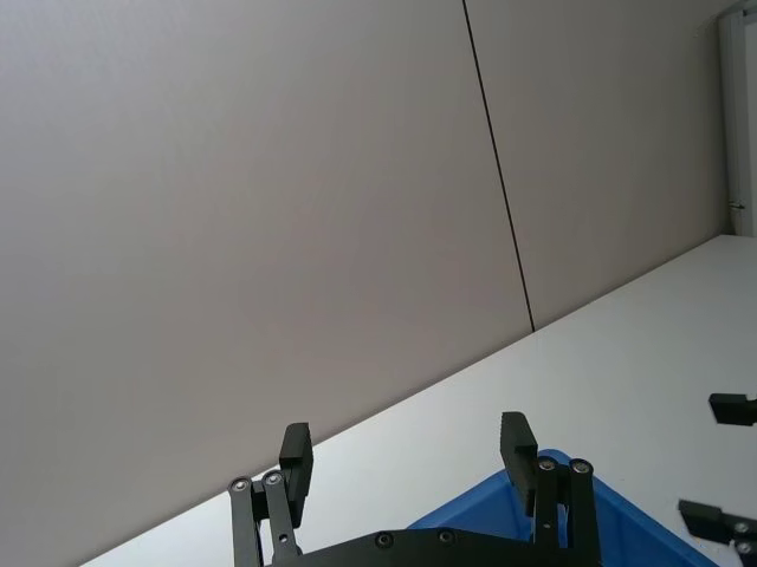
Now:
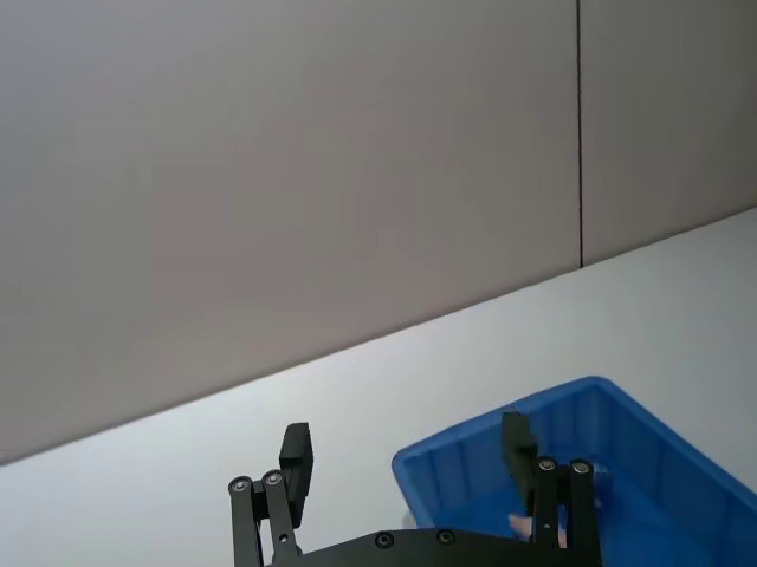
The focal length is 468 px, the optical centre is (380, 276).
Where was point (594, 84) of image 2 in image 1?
[513, 166]
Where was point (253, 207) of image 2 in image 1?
[205, 319]
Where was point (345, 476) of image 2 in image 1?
out of view
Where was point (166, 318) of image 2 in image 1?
[123, 442]
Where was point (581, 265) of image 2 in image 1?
[533, 329]
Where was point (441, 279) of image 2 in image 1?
[400, 362]
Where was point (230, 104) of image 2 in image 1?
[173, 227]
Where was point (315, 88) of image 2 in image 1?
[253, 202]
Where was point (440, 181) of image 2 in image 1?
[384, 270]
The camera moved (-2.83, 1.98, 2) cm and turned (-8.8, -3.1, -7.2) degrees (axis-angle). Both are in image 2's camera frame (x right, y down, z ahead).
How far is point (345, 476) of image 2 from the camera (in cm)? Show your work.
Same point in image 1: out of view, so can't triangulate
Depth ≈ 40.6 cm
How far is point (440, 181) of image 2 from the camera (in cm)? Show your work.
Same point in image 1: (384, 270)
Lens distortion: small
Corrected for the turn = (384, 270) rotated by (8.8, 3.1, 7.2) degrees = (415, 200)
Parallax in x = 415 − 440 = -25 px
Pixels from centre = 415 − 380 = 35 px
Depth = (focal length × move right − pixels from centre × move ahead) ÷ parallax = (468 × (-2.83) − 35 × 2) ÷ (-25) = (-1324.44 − 70) ÷ (-25) = -1394.44 ÷ (-25) = 55.8 cm
